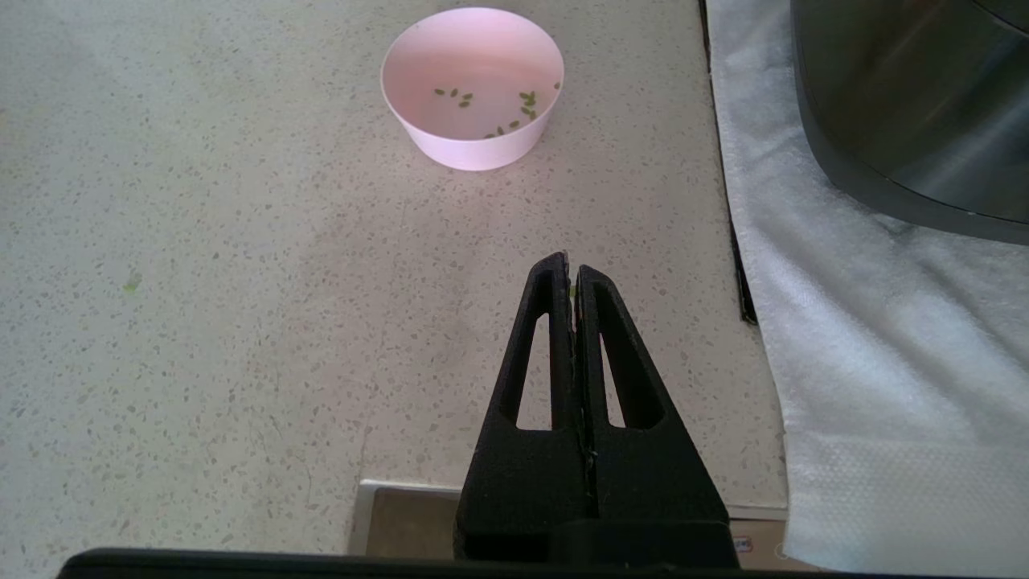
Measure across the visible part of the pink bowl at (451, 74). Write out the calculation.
Actual span: about 11.9 cm
Opposite edges: (391, 45), (546, 122)
Span in pixels = sqrt((546 - 391)^2 + (122 - 45)^2) = 173 px
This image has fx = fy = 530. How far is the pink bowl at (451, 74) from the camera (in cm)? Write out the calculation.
Distance from the camera = focal length * actual span / span in pixels = 530 * 11.9 / 173 = 36.5 cm
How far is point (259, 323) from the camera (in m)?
0.318
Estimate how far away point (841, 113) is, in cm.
28.8
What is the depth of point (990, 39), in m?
0.215
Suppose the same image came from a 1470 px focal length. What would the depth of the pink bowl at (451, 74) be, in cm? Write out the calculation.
Distance from the camera = focal length * actual span / span in pixels = 1470 * 11.9 / 173 = 101.1 cm
